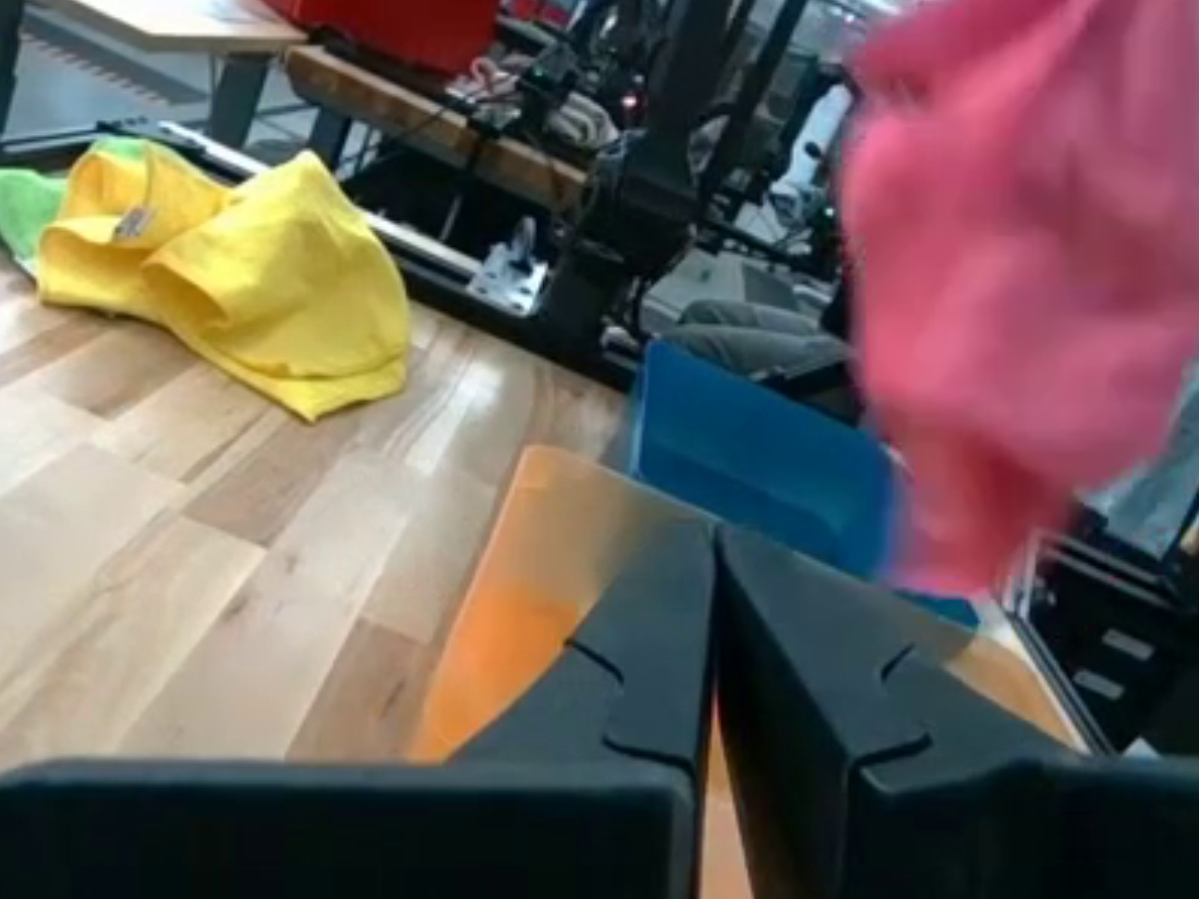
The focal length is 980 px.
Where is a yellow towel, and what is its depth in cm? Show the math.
Pixel: (249, 267)
Edges: (70, 179), (407, 330)
Span in the image = √((407 − 70)² + (330 − 179)²) = 369 px
Actual span ≈ 21.1 cm
Distance = focal length × actual span ÷ span in the image = 980 × 21.1 ÷ 369 = 56.0 cm
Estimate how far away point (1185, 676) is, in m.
0.831
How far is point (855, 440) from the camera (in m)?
0.669
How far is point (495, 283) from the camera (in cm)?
80.7
